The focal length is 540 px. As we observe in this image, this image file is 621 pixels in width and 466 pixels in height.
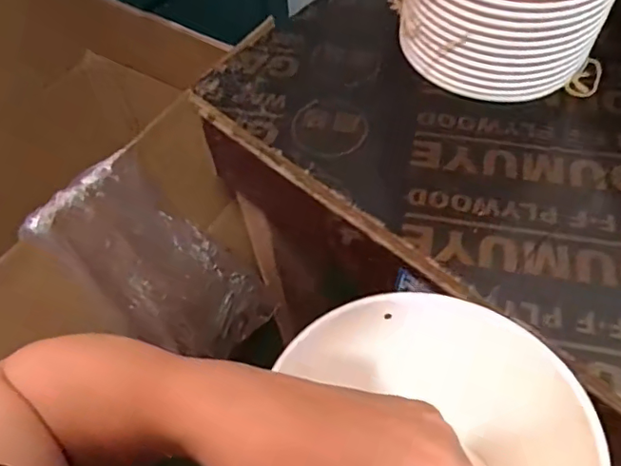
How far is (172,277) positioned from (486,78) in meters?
0.419

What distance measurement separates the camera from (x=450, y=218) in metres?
0.394

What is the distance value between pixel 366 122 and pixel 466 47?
9.7 cm

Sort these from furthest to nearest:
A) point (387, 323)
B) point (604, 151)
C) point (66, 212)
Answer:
point (66, 212)
point (604, 151)
point (387, 323)

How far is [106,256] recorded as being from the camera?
640mm

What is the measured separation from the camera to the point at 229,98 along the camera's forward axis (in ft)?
1.529

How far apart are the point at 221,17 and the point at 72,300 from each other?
101.9cm

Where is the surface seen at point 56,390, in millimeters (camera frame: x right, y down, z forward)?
(-135, 84, 286)

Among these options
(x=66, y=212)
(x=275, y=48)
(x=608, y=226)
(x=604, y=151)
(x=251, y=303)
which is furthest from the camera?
(x=251, y=303)

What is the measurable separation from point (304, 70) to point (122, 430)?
1.151 ft

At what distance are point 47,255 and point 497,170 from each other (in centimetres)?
44.6

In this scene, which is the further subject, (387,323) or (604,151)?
(604,151)

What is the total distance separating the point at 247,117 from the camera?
1.504ft

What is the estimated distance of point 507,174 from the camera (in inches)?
16.21

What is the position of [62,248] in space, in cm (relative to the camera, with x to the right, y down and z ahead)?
(-26.3, 1.7, 56.9)

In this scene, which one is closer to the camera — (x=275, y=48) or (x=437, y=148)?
(x=437, y=148)

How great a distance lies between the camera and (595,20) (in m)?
0.420

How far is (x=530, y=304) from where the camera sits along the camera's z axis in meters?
0.355

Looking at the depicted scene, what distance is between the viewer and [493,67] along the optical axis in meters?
0.434

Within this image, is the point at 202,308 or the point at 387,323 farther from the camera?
the point at 202,308

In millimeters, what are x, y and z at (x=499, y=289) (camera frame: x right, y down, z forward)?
(128, 38, 362)

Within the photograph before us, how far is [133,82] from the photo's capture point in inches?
40.12

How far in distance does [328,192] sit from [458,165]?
0.105 metres
